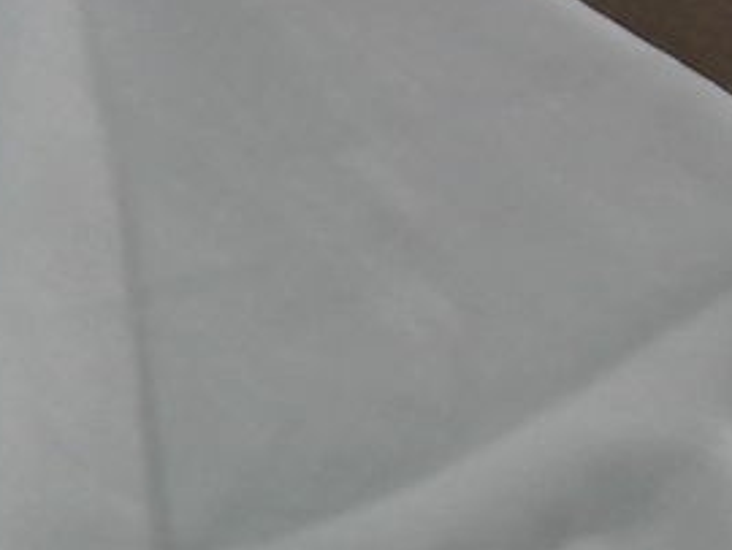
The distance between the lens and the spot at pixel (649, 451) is 6 inches.
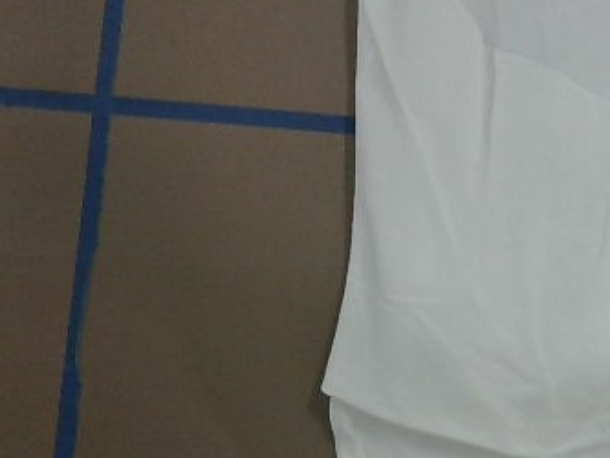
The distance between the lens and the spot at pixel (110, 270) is 18 inches.
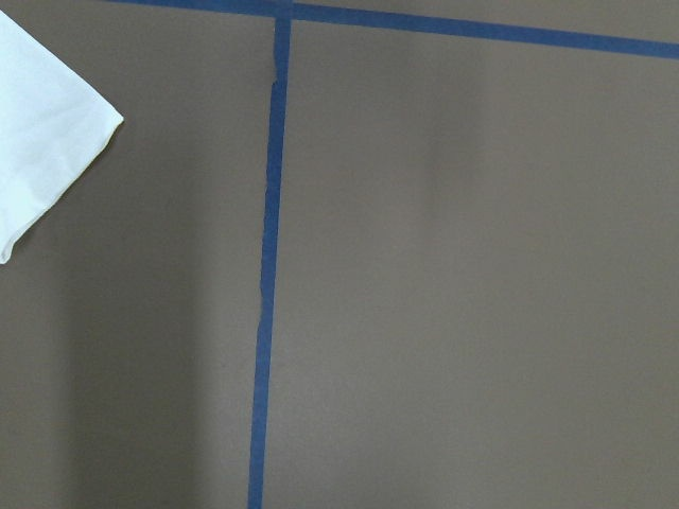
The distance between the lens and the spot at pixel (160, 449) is 13 inches.
